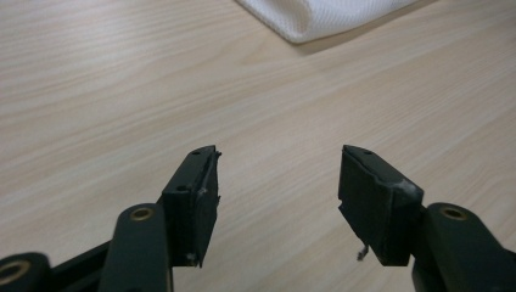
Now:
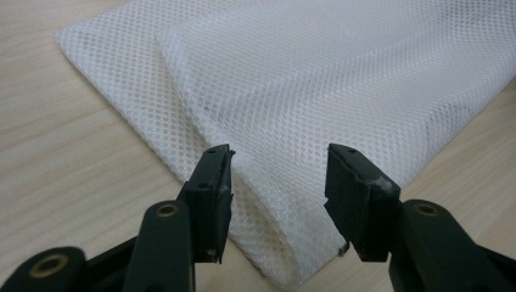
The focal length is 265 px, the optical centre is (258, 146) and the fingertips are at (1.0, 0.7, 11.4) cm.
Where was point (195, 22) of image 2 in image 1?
out of view
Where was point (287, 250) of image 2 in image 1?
[309, 21]
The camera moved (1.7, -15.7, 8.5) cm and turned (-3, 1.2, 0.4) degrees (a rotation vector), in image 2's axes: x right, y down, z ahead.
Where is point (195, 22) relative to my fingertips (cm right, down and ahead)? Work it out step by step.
Match in image 1: out of view, so can't triangulate
Estimated depth ≈ 18.4 cm
Right of the camera = (x − centre x) × depth ÷ focal length = (195 − 258) × 18.4 ÷ 265 = -4.4 cm
Down from the camera = (y − centre y) × depth ÷ focal length = (22 − 146) × 18.4 ÷ 265 = -8.6 cm
From the fingertips = (right, down, depth) − fingertips = (-4.4, -8.6, 18.4) − (1.0, 0.7, 11.4) = (-5.4, -9.3, 7.0) cm
Would closing now pinch that exact spot? no
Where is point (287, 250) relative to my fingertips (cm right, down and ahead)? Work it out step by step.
Match in image 1: (309, 21)
Lens distortion: small
Without the rotation = (309, 21) rotated by (3, -1.2, -0.4) degrees = (304, 4)
Parallax in y = 4 − 250 = -246 px
Pixels from centre = 4 − 146 = -142 px
Depth = (focal length × move down − pixels from centre × move ahead) ÷ parallax = (265 × (-15.7) − (-142) × 8.5) ÷ (-246) = (-4160.5 − (-1207)) ÷ (-246) = -2953.5 ÷ (-246) = 12.0 cm
Right of the camera = (x − centre x) × depth ÷ focal length = (287 − 258) × 12.0 ÷ 265 = 1.3 cm
Down from the camera = (y − centre y) × depth ÷ focal length = (250 − 146) × 12.0 ÷ 265 = 4.7 cm
From the fingertips = (right, down, depth) − fingertips = (1.3, 4.7, 12.0) − (1.0, 0.7, 11.4) = (0.3, 4.0, 0.6) cm
Would closing now pinch that exact spot? no
